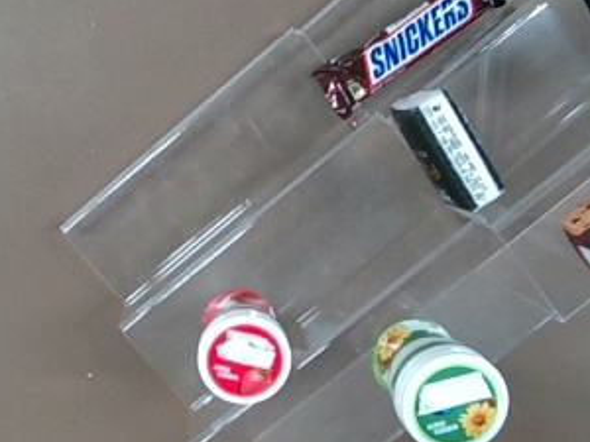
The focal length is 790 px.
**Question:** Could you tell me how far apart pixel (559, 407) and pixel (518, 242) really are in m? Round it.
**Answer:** 0.17

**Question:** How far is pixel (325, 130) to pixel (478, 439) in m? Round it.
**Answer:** 0.28

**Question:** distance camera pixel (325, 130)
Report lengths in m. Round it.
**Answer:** 0.59

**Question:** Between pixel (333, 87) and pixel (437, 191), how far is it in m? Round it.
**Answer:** 0.10

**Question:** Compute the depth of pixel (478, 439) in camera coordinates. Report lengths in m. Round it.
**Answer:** 0.38

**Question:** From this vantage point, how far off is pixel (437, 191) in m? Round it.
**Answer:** 0.55

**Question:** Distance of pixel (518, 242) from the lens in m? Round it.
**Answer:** 0.54

